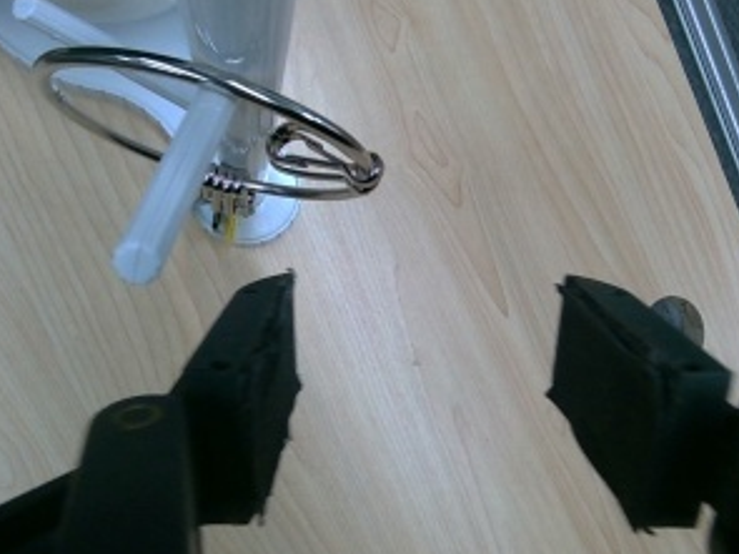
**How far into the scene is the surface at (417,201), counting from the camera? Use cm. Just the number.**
31.5

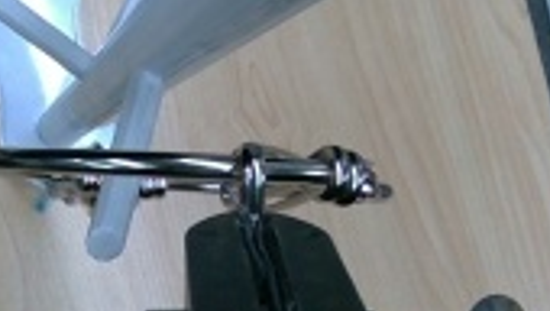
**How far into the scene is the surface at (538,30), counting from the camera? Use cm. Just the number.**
122.1

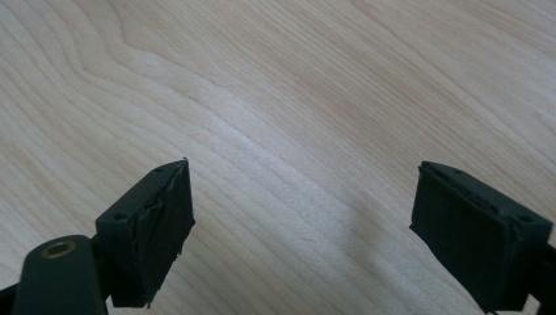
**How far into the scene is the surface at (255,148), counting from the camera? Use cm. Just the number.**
13.5

